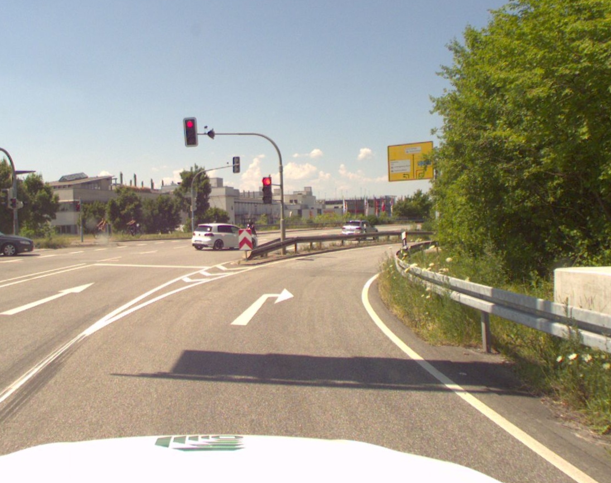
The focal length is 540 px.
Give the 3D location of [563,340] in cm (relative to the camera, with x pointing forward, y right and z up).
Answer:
(547, 221, -87)

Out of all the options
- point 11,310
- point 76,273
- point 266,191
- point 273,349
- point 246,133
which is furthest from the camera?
point 246,133

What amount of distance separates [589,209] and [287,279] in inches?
279

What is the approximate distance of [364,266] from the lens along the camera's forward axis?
2093cm

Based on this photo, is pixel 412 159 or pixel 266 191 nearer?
pixel 266 191

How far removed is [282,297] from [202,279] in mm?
3796

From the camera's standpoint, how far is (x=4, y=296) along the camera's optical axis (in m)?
10.1

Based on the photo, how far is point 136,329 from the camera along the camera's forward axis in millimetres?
7453

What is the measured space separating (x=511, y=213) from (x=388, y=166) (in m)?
42.7

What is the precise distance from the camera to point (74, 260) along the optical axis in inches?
792

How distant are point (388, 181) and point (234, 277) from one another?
41363 millimetres

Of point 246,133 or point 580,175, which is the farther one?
point 246,133

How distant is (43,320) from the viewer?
774 centimetres

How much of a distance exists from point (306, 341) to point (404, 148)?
161ft

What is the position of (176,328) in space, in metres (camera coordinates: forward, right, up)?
(7.75, -1.93, -1.27)

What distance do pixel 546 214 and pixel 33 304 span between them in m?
10.7

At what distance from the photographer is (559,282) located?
8617 mm

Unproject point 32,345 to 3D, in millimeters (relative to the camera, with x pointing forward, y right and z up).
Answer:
(6143, -3376, -1273)

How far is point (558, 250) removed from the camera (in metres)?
12.5

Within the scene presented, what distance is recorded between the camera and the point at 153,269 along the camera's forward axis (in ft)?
54.7

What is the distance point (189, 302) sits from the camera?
10.3 meters

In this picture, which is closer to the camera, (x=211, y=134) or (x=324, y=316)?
(x=324, y=316)

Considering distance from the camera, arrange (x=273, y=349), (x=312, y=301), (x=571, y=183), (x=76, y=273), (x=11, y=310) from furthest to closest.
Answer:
(x=76, y=273) → (x=571, y=183) → (x=312, y=301) → (x=11, y=310) → (x=273, y=349)
